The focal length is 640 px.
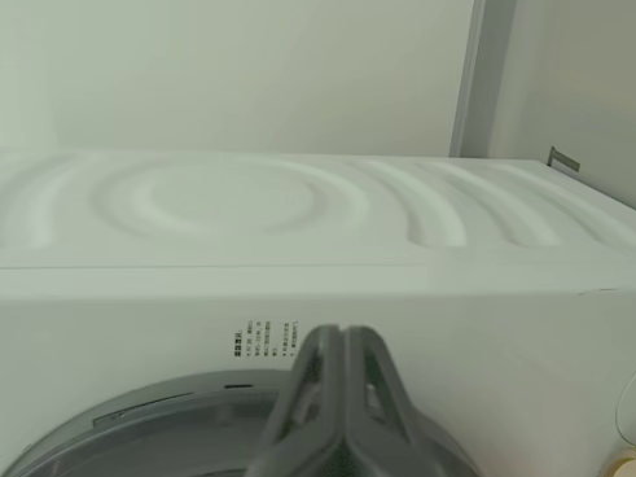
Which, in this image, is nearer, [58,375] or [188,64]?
[58,375]

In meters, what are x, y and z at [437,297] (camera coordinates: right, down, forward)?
(0.061, 0.031, 0.331)

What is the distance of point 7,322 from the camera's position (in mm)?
298

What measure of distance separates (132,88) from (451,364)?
0.518 metres

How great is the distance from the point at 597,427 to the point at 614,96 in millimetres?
304

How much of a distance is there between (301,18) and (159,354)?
497 mm

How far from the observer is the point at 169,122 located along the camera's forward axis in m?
0.735

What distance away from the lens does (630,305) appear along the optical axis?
1.188ft

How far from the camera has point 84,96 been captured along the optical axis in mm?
718

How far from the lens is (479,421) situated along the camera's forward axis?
371 millimetres

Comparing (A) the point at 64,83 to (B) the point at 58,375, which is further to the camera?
(A) the point at 64,83

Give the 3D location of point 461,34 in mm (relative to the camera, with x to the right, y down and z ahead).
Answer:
(164, -234, 753)

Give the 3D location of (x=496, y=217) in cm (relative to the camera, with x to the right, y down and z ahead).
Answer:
(12.2, -1.4, 44.3)

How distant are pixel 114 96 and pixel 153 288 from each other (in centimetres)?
47.1

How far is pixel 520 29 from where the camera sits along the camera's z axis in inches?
28.49

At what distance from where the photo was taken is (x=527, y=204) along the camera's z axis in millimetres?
474

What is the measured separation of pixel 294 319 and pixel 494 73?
547 mm

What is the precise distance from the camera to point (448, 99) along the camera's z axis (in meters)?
0.782

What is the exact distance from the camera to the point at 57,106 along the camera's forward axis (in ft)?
2.387

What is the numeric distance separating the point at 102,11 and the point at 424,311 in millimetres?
532
